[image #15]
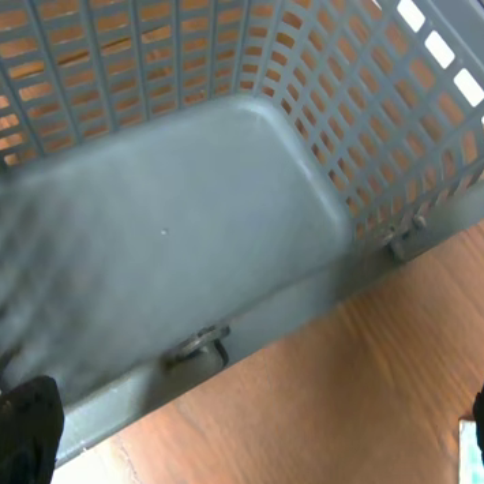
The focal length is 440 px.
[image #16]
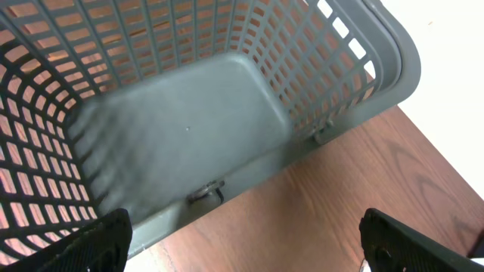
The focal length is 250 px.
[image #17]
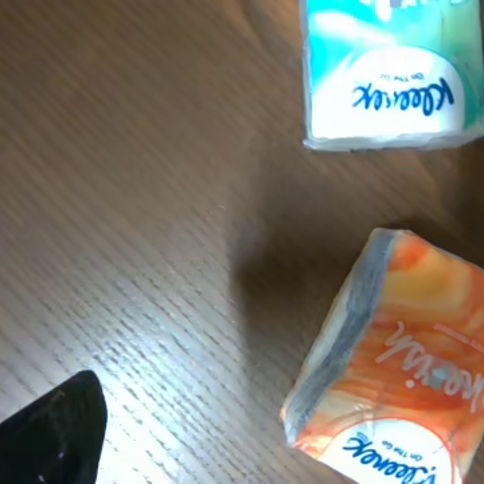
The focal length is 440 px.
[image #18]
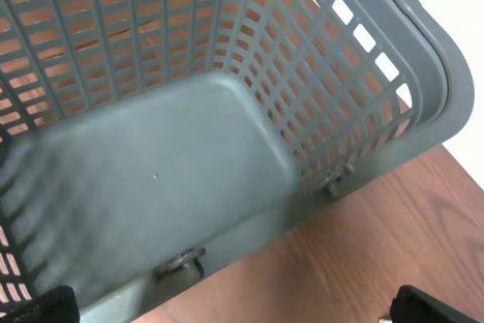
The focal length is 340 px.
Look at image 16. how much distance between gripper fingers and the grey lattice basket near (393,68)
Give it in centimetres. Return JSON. {"answer_cm": 24}
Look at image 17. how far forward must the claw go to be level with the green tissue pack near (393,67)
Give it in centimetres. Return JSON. {"answer_cm": 6}
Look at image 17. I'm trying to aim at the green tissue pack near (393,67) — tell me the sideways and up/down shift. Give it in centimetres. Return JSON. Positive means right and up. {"right_cm": 3, "up_cm": 6}
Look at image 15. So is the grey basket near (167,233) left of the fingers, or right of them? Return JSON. {"answer": "left"}
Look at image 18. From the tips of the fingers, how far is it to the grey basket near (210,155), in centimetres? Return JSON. {"answer_cm": 39}
